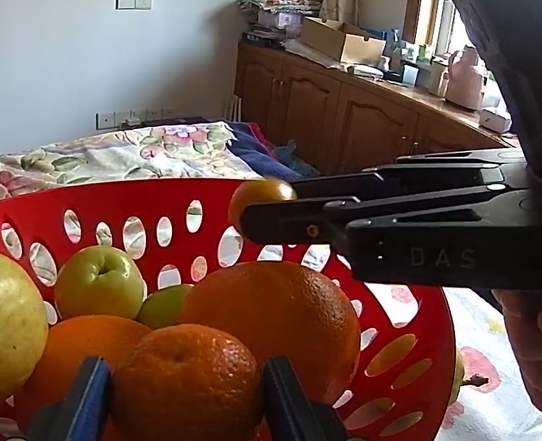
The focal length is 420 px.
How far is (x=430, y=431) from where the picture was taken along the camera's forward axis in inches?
4.94

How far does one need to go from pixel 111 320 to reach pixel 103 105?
1.939m

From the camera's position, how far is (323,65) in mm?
1648

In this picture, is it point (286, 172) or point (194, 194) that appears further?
point (286, 172)

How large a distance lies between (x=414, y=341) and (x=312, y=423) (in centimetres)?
11.0

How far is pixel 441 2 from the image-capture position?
167.5 cm

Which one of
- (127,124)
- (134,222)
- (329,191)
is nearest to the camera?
(329,191)

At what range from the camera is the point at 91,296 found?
0.619ft

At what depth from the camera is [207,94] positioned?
2164mm

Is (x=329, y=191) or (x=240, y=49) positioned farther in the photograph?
(x=240, y=49)

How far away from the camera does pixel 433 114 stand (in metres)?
1.320

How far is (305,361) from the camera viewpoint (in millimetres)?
158

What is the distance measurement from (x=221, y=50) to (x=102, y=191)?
203.4 centimetres

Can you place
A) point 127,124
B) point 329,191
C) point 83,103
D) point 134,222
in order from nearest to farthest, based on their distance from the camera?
point 329,191 → point 134,222 → point 83,103 → point 127,124

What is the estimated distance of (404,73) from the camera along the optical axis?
164.1cm

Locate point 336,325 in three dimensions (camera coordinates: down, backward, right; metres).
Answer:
(0.042, -0.169, 0.028)

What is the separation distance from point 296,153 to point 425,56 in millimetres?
759

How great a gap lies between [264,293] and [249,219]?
0.101 ft

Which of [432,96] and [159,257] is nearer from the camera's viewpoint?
[159,257]

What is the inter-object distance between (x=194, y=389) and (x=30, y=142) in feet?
6.547

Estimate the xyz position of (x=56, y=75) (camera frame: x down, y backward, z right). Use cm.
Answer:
(-68.5, -165.1, -93.4)

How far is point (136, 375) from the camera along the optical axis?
0.099 meters

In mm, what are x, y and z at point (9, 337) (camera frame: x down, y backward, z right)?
(37, -113, -83)
